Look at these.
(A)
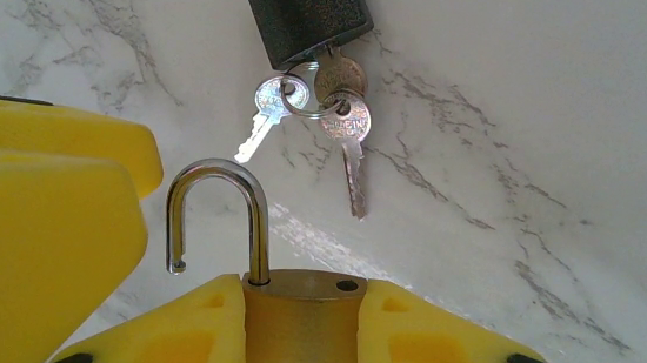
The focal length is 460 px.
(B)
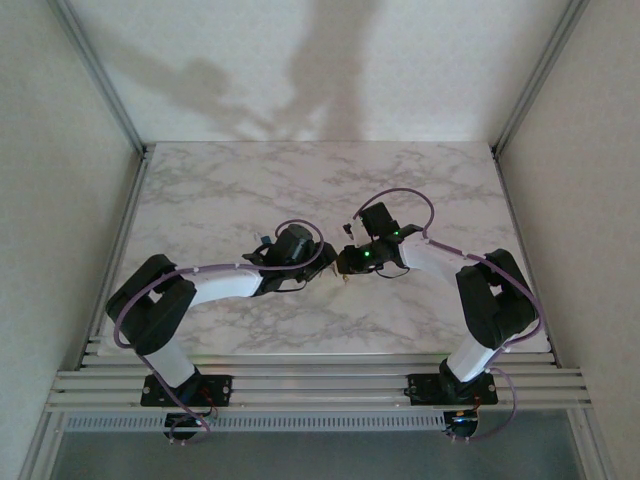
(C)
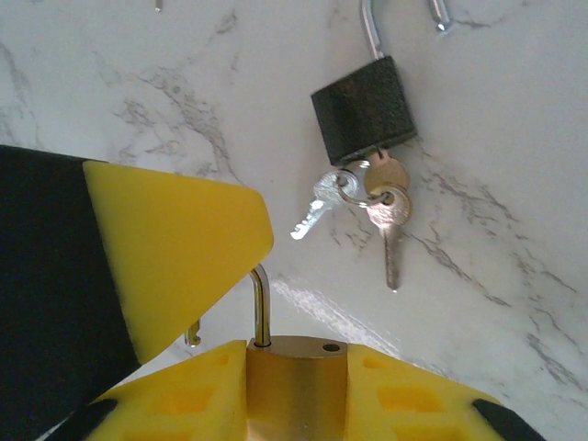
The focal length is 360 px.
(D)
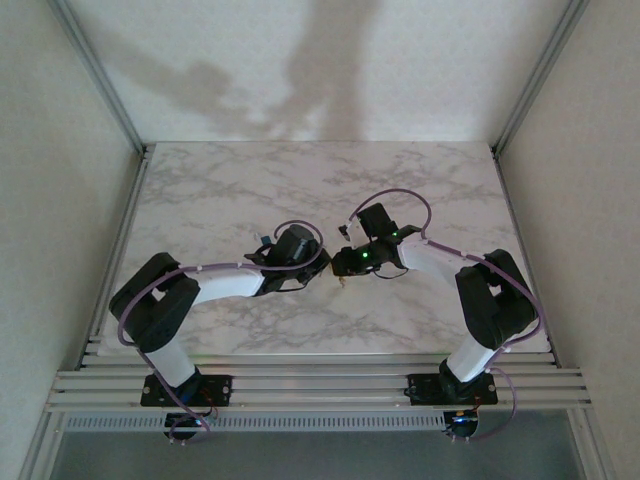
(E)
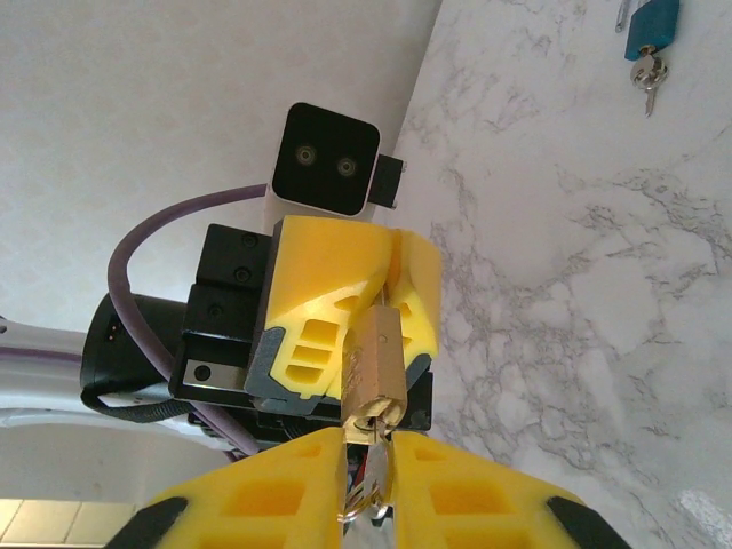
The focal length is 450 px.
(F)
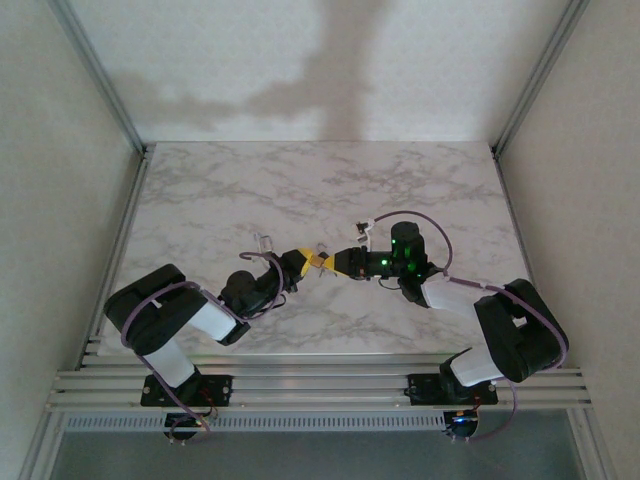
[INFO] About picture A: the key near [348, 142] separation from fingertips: 2.1 in
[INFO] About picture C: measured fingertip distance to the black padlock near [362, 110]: 3.3 in
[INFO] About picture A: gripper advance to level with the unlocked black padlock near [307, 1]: 2.4 in
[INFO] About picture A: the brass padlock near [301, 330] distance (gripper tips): 0.6 in
